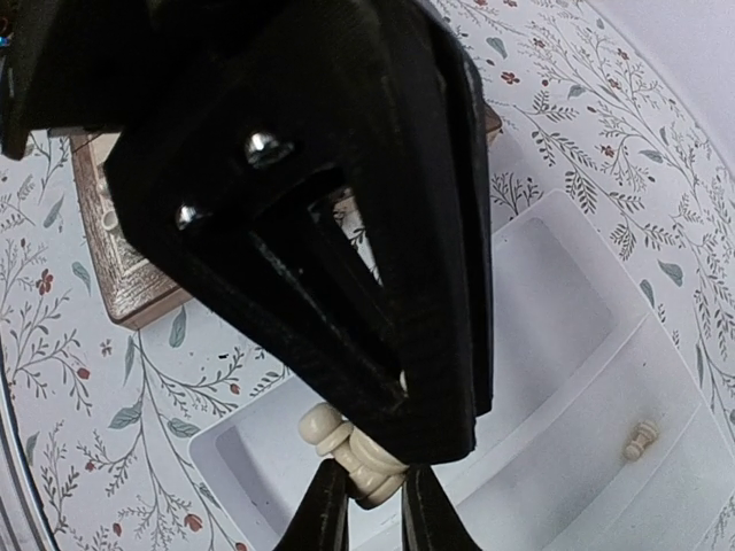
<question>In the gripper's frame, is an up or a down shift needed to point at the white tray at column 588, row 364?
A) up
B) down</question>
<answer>B) down</answer>
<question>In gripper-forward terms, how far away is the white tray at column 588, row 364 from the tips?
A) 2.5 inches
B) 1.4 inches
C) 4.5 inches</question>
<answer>C) 4.5 inches</answer>
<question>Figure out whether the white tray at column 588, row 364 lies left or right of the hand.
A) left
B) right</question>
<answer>B) right</answer>
